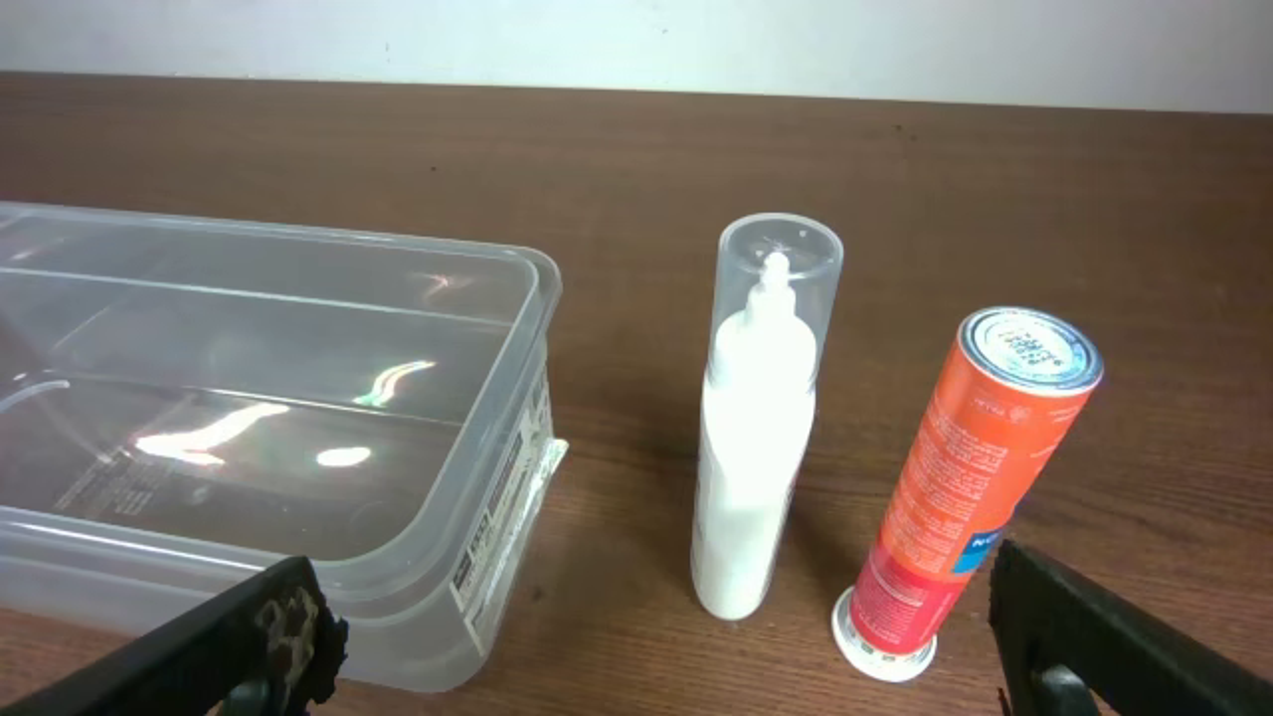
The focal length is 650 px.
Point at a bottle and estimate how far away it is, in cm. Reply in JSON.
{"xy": [766, 414], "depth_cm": 16.6}
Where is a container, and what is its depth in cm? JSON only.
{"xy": [1023, 368], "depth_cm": 13.0}
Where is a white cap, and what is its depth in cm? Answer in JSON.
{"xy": [890, 667], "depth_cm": 21.1}
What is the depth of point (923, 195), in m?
0.436
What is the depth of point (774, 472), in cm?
18.0
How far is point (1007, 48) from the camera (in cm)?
51.5
